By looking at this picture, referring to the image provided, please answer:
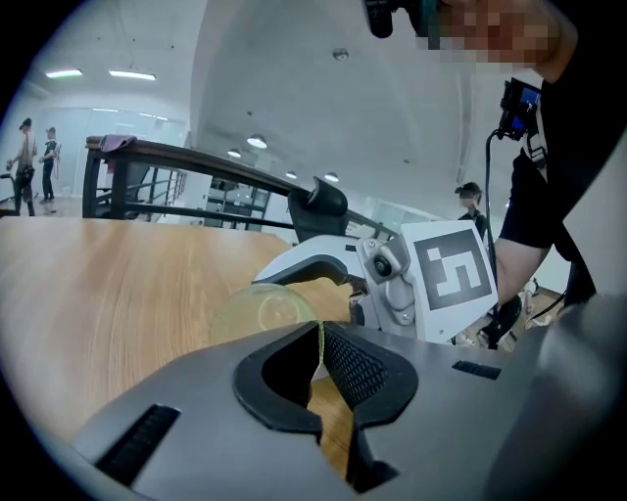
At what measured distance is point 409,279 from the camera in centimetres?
10.1

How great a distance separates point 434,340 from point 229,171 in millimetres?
685

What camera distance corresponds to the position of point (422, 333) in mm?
88

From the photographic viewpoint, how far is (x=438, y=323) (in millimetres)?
82

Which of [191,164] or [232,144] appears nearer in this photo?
[191,164]

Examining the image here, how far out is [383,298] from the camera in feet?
0.373

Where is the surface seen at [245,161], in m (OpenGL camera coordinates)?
(-2.054, 2.568, -3.703)

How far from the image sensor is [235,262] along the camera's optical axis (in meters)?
0.343

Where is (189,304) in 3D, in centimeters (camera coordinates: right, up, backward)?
(-19.6, -8.5, -18.1)

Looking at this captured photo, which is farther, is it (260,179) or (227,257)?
(260,179)

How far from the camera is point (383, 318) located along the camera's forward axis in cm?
11.1

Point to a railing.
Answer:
(176, 161)

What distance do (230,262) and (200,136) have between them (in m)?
4.535

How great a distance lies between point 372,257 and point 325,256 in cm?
4.4

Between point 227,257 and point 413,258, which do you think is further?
point 227,257

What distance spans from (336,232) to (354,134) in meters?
2.739

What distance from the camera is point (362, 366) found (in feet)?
0.210

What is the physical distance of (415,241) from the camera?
0.335 ft
